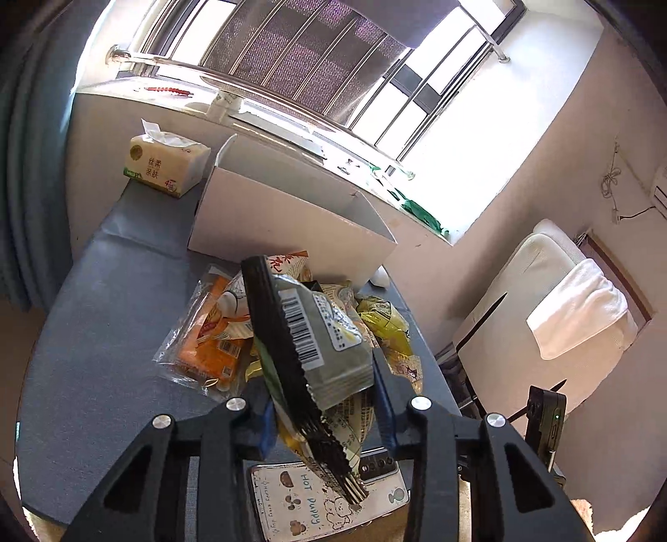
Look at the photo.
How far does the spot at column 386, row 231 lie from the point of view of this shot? 0.418 meters
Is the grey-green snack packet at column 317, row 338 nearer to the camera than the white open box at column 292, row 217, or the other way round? the grey-green snack packet
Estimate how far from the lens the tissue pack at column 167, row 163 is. 0.313 meters
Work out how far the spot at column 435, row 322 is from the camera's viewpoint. 1.131 meters
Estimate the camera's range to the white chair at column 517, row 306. 0.645 meters
